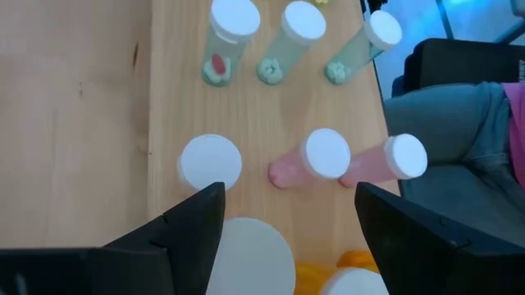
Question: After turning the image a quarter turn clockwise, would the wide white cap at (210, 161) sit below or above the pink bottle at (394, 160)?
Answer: above

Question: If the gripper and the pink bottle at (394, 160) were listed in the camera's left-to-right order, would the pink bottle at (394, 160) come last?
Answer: yes

